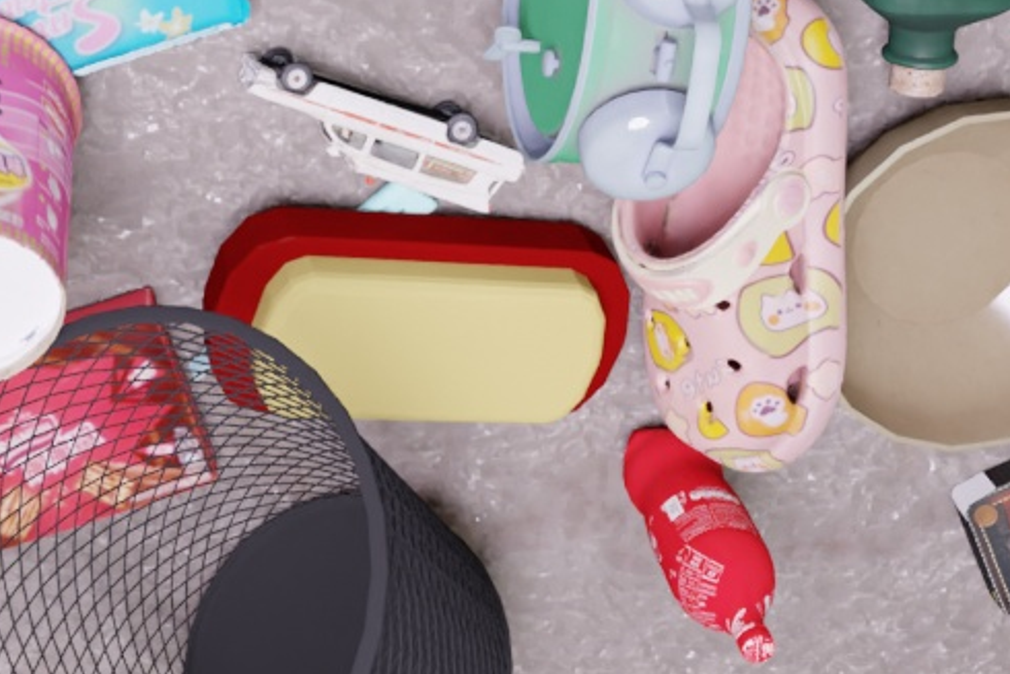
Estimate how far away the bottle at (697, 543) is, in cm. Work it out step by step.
Edge pixels: (647, 426), (764, 661)
Actual size across the line of sight ≈ 10.6 cm
Size in pixels = √((764 - 647)² + (661 - 426)²) = 263 px
Focal length ≈ 1890 px
Depth = focal length × actual size / size in pixels = 1890 × 10.6 / 263 = 76.2 cm
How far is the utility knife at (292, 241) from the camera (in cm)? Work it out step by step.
Edge pixels: (201, 305), (431, 198)
Actual size across the line of sight ≈ 10.3 cm
Size in pixels = √((431 - 201)² + (305 - 198)²) = 254 px
Depth = focal length × actual size / size in pixels = 1890 × 10.3 / 254 = 76.6 cm
